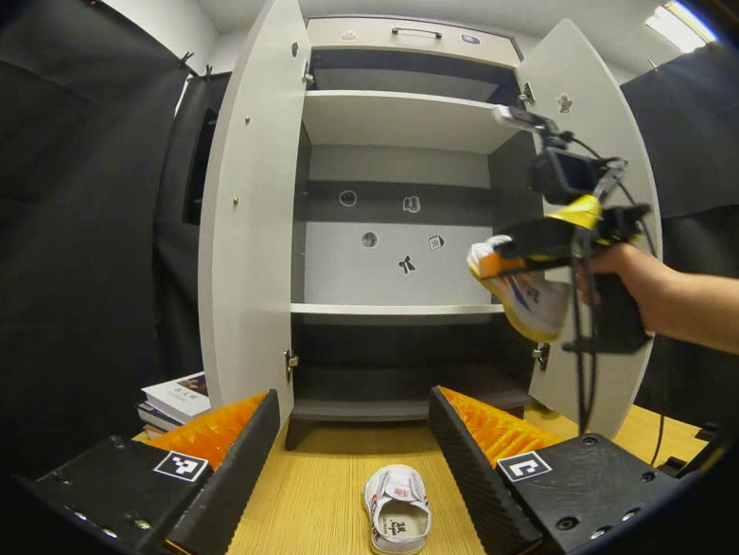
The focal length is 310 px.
Give me the depth of the spot at pixel (338, 385). Measure in inches. 22.3 inches
Is the spot at pixel (411, 69) in excess of 11 inches from the lens? (Y/N) Y
How big is the depth gap between the spot at pixel (187, 350) and the spot at pixel (475, 107)? Measure in inches. 16.8 inches
Please report how much more distance separates the camera from the spot at pixel (325, 109) than from the spot at pixel (272, 249). Measure in inches. 4.9 inches
How far is the spot at pixel (272, 249) located from the spot at pixel (411, 69)? Measure in inches. 22.8 inches
